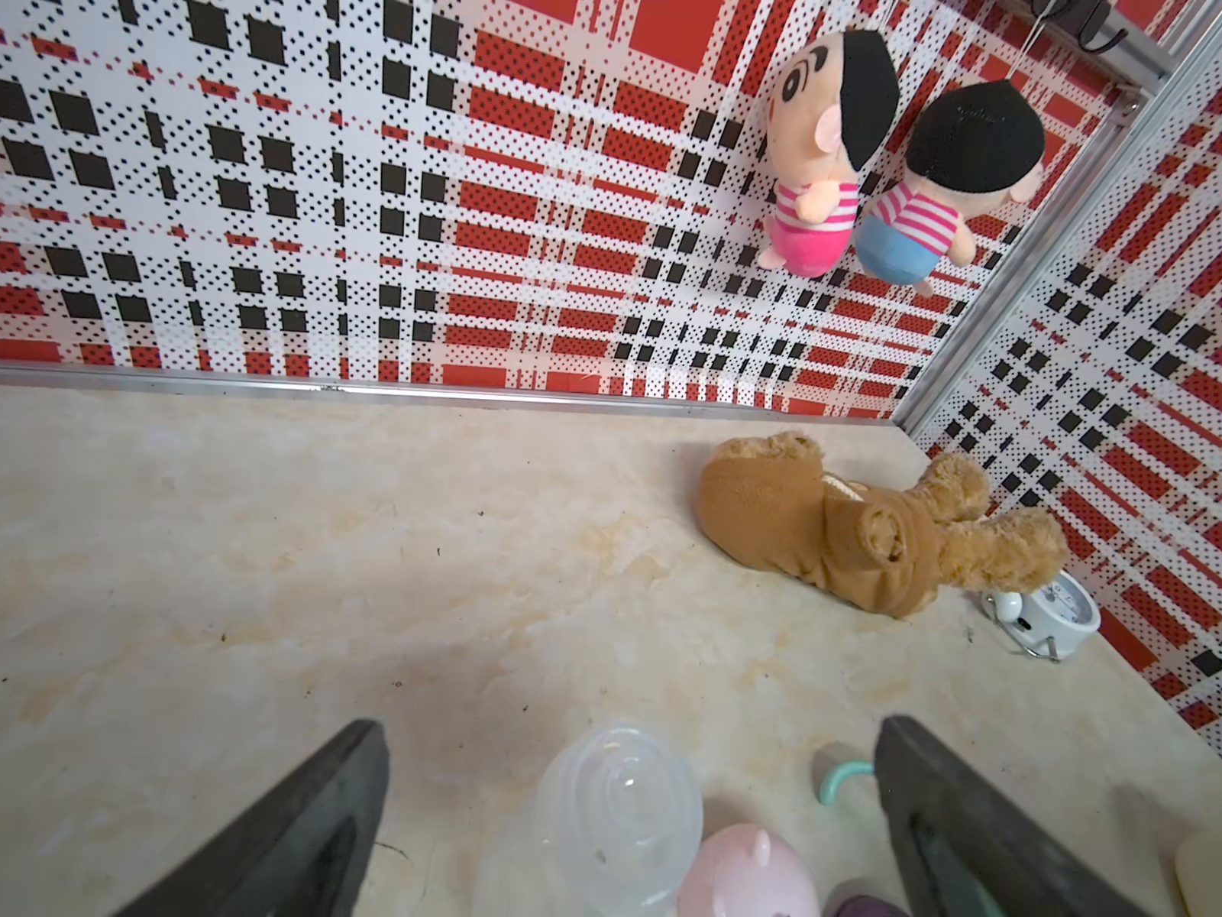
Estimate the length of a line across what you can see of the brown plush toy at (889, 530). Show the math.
Real size ~ 30.7 cm
Edges: (696, 505), (1067, 554)
Size in the image = sqrt((1067 - 696)**2 + (554 - 505)**2) = 374 px
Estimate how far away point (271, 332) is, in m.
0.474
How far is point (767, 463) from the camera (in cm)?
43.7
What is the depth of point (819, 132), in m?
0.396
